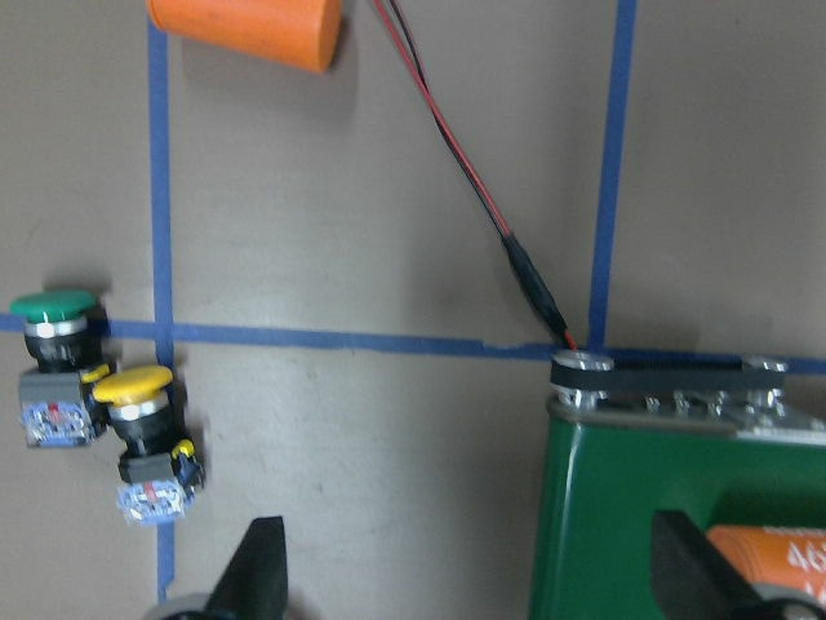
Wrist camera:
> If the orange cylinder at x=293, y=32 were moved to the other side of the green button at x=53, y=306, which way would it travel in the picture, left or right?
left
> Which horizontal direction in the camera image points from the orange cylinder at x=293, y=32 toward the yellow button at x=136, y=386: right or left?
left
> If the image is read out row by row starting from the top, is the orange cylinder at x=293, y=32 reached before the green button at x=53, y=306?
yes
> Which side of the green button at x=53, y=306 is its near side to the gripper, left or right, as the camera sees it?
right
